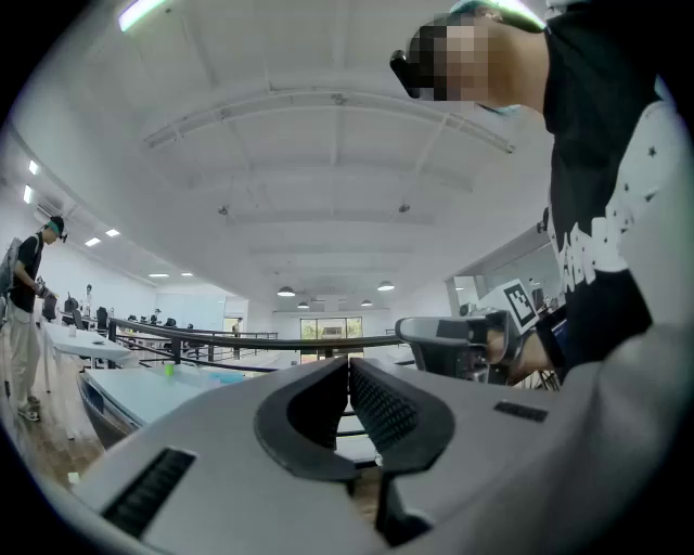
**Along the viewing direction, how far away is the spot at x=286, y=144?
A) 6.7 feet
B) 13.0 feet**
A

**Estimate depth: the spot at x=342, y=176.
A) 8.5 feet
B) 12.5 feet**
A

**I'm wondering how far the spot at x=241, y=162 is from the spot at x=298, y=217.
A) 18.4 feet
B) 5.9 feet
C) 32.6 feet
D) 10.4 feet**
B

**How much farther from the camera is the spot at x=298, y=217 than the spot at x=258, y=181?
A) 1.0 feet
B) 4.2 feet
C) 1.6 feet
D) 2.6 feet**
B

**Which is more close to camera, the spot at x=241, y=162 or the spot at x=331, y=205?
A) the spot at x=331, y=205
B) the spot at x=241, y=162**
B

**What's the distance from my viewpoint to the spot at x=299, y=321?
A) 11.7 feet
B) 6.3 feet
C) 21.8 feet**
C

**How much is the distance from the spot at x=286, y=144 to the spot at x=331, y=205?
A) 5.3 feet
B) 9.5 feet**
A

